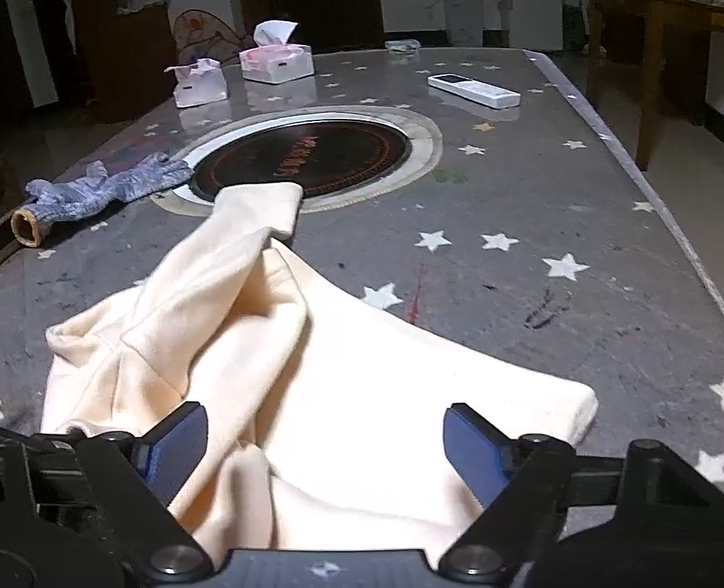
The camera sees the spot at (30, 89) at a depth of 377.9 cm.
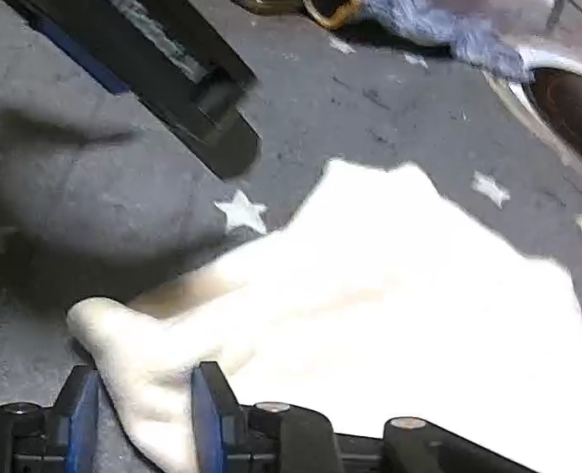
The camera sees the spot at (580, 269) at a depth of 28.9 cm.
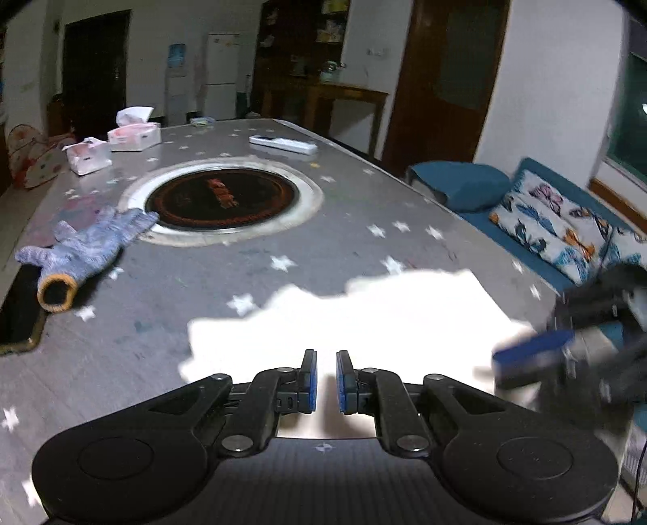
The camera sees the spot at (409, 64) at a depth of 181.2 cm.
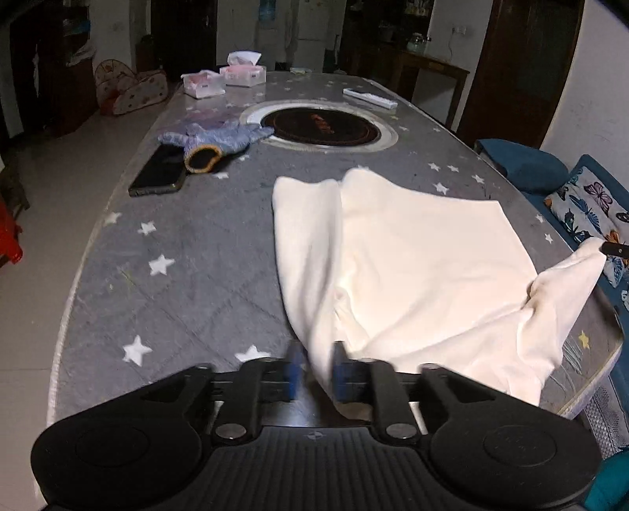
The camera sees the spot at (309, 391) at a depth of 18.7 cm.
